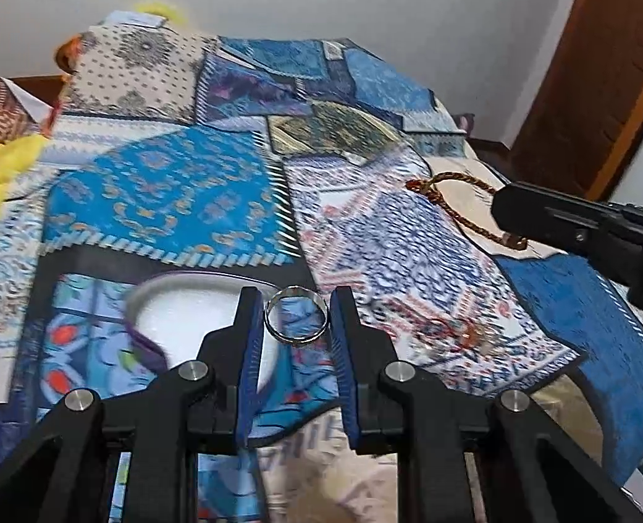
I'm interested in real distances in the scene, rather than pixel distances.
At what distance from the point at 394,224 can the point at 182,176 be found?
20.1 cm

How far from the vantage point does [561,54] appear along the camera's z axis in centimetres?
161.3

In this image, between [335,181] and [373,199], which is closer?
[373,199]

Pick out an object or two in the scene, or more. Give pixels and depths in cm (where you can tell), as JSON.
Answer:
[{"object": "purple heart-shaped box", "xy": [180, 313], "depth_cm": 22.7}, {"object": "wooden door", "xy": [625, 10]}, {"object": "silver ring", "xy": [298, 323]}, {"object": "patterned bedspread", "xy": [186, 189], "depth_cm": 32.7}]

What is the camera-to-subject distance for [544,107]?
180.4 cm

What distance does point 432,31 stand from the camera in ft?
4.90

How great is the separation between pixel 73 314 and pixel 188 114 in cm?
43.0

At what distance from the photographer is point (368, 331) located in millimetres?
100

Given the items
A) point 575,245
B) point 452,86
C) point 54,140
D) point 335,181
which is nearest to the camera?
point 575,245

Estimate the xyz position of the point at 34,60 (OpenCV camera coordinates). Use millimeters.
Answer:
(-1143, -751, 1027)

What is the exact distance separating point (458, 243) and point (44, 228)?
35.7 cm

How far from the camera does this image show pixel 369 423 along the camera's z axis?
7.4cm

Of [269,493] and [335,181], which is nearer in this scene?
[269,493]

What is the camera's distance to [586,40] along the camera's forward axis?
4.650ft

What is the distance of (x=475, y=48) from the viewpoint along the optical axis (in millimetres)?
1618

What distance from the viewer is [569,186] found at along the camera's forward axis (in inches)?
65.87

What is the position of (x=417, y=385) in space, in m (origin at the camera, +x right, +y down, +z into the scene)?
(0.021, 0.028, 0.079)
